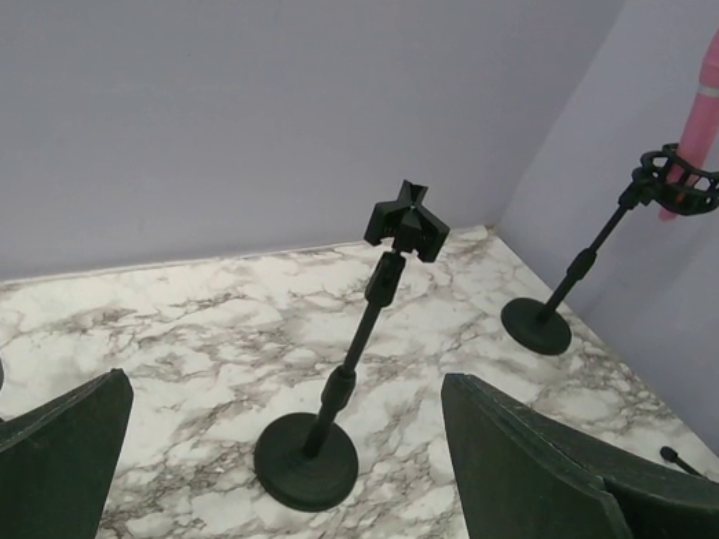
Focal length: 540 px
Find the depth of the short black stand at pixel (x=303, y=455). (in cm)
54.8 cm
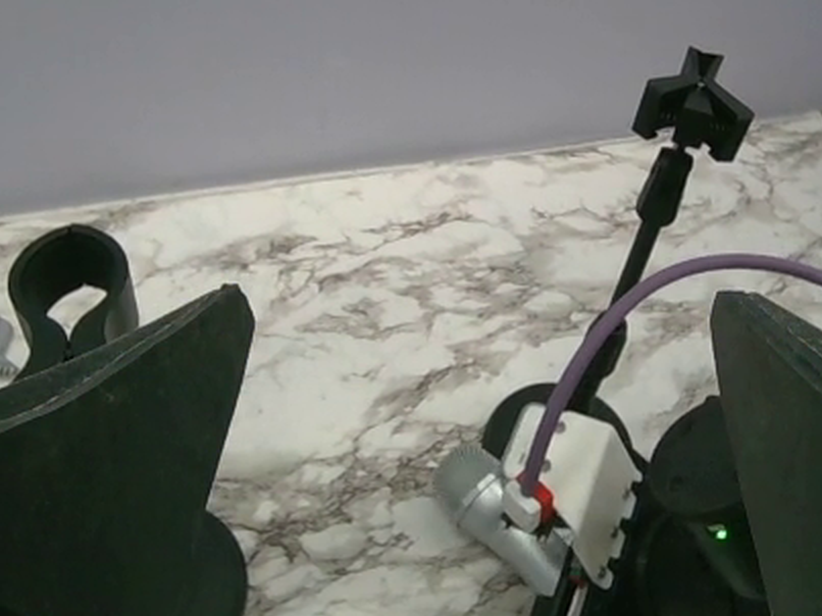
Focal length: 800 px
Find the depth of the grey microphone. (in cm)
36.5 cm
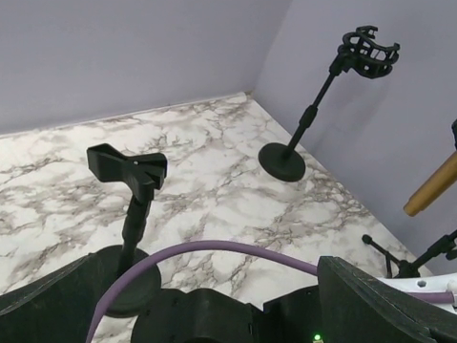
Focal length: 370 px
Find the depth of the short black stand at pixel (x=141, y=172). (in cm)
35.6 cm
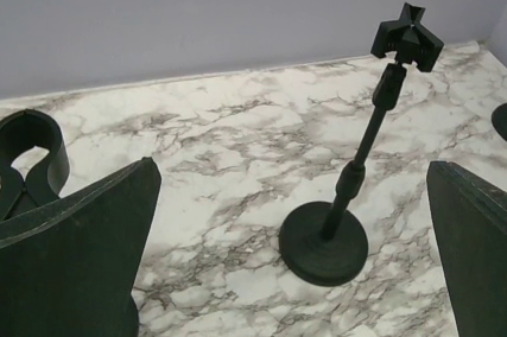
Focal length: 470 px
Find the depth of the short black stand at pixel (x=321, y=237). (in cm)
55.1 cm
